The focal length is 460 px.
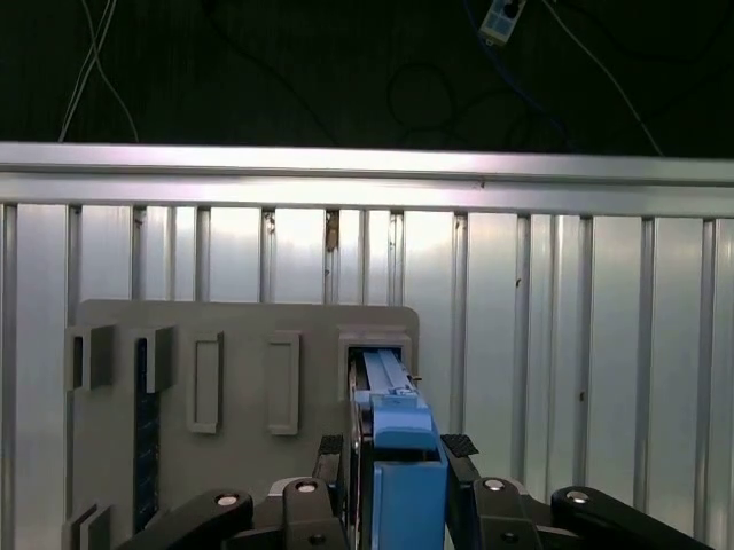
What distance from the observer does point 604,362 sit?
286 millimetres

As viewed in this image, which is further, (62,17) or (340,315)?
(62,17)

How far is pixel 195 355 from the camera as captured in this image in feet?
0.87

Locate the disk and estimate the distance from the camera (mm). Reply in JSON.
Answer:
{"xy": [396, 425], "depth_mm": 127}

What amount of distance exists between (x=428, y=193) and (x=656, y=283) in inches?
6.14

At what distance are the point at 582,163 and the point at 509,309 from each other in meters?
0.10

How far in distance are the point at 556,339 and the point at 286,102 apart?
3.318 feet

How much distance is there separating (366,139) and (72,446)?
0.98 m

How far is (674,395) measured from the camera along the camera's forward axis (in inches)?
11.29

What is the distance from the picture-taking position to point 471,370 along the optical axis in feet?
0.94

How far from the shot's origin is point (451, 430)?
28.3cm

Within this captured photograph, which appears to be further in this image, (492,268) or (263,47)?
(263,47)

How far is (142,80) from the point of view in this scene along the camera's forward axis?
111.4cm

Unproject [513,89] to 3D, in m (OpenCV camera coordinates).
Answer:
(0.369, -0.472, 1.122)

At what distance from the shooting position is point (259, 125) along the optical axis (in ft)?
3.69

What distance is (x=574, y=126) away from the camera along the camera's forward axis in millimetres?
1130

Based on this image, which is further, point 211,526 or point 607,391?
point 607,391

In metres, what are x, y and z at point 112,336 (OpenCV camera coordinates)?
(-0.151, 0.034, 0.272)
